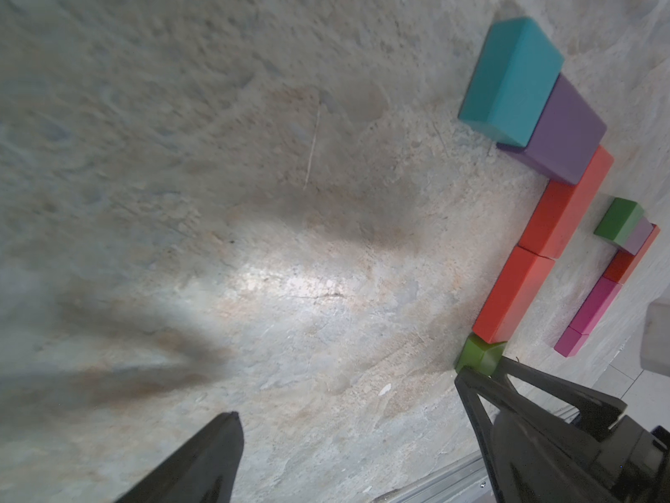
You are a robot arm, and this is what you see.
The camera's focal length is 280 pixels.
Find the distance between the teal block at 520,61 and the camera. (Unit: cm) 9.2 centimeters
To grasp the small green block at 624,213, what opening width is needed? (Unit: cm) 2.7 centimeters
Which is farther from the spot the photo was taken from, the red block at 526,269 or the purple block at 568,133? The red block
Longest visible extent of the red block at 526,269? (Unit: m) 0.059 meters
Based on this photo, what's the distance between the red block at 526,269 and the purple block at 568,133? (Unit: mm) 72 millimeters
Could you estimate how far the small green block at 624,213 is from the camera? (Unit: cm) 21.6 centimeters
